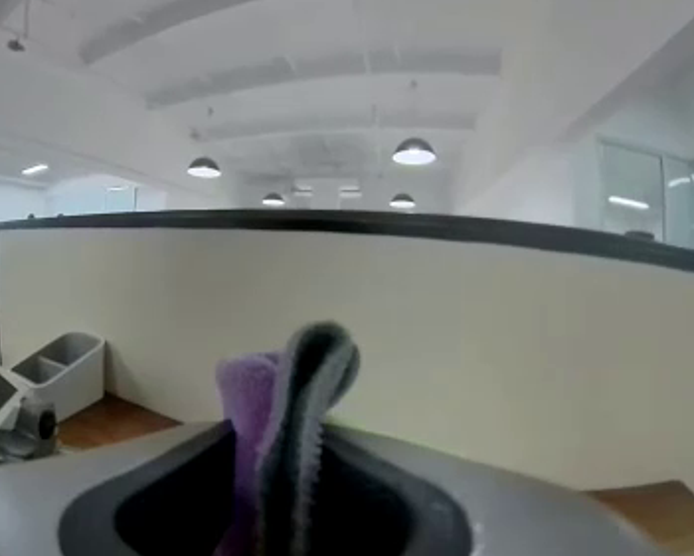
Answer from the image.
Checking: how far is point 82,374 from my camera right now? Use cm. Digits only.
28.4
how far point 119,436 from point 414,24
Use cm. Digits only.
420.0
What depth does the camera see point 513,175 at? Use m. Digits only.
3.682
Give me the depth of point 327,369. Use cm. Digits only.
9.4
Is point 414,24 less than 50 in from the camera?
no
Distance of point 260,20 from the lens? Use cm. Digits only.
272.1
